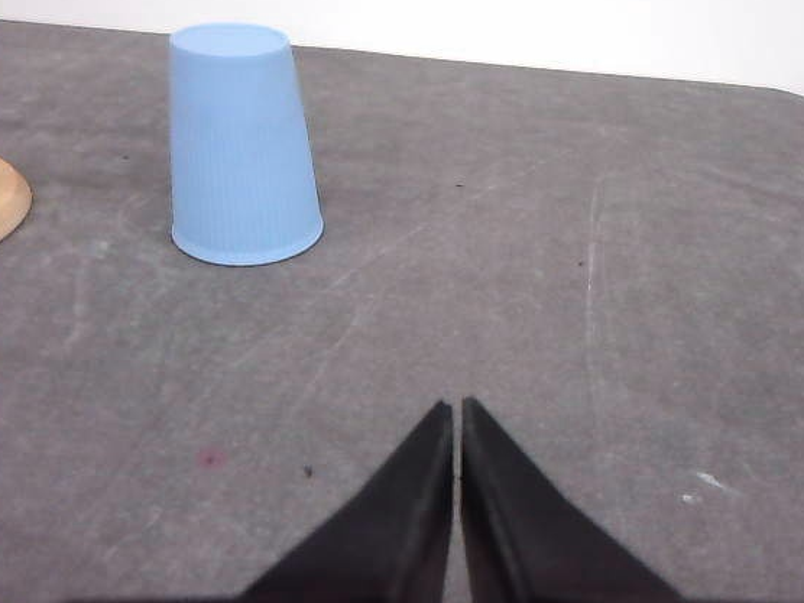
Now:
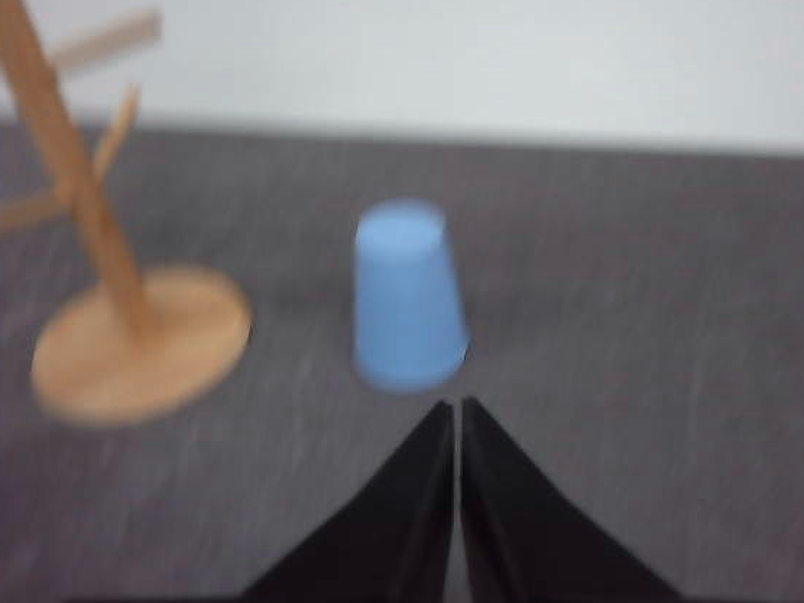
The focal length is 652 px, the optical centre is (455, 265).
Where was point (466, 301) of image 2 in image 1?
[324, 188]
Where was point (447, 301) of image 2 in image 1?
[295, 146]
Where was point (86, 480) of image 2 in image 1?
out of view
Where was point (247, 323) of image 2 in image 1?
[24, 200]
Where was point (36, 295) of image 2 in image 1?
out of view
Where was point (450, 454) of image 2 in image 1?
on the gripper
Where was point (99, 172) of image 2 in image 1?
out of view
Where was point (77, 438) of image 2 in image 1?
out of view
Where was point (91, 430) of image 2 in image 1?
out of view
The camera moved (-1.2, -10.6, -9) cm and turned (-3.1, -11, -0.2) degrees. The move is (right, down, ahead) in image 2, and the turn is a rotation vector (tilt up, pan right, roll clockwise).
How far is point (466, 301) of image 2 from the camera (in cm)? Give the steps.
Match in image 1: (324, 188)
Lens distortion: small
Without the rotation = (324, 188) rotated by (3.1, 11, 0.2) degrees = (451, 154)
Shift in y = 154 − 301 = -147 px
Pixels from centre = 154 − 265 = -111 px
Depth = (focal length × move down − pixels from centre × move ahead) ÷ shift = (652 × (-10.6) − (-111) × (-9)) ÷ (-147) = (-6911.2 − 999) ÷ (-147) = -7910.2 ÷ (-147) = 53.8 cm
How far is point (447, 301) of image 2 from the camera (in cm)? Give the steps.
Match in image 1: (295, 146)
Lens distortion: small
Without the rotation = (295, 146) rotated by (3.1, 11, 0.2) degrees = (423, 113)
Shift in y = 113 − 301 = -188 px
Pixels from centre = 113 − 265 = -152 px
Depth = (focal length × move down − pixels from centre × move ahead) ÷ shift = (652 × (-10.6) − (-152) × (-9)) ÷ (-188) = (-6911.2 − 1368) ÷ (-188) = -8279.2 ÷ (-188) = 44.0 cm
